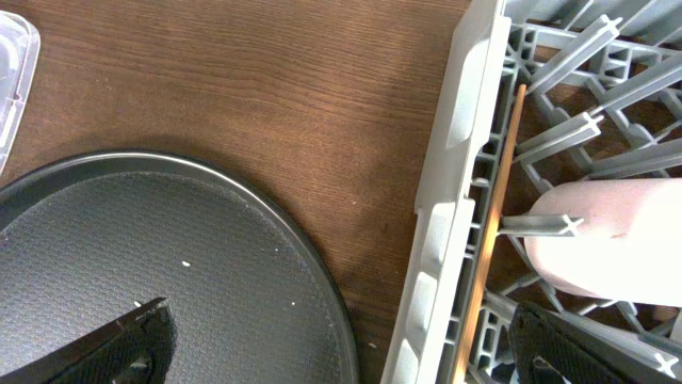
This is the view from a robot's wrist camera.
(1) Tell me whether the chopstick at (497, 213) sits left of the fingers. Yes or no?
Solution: no
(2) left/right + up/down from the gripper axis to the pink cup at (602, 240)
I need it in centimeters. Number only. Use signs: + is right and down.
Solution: (12.9, 2.0)
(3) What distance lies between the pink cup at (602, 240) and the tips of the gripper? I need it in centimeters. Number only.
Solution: 14.9
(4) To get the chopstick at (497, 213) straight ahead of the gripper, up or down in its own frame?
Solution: down
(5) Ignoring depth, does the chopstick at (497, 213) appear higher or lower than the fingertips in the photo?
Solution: higher
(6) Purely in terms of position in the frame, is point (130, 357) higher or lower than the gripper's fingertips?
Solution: lower
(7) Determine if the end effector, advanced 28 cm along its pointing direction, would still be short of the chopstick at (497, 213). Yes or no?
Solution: no
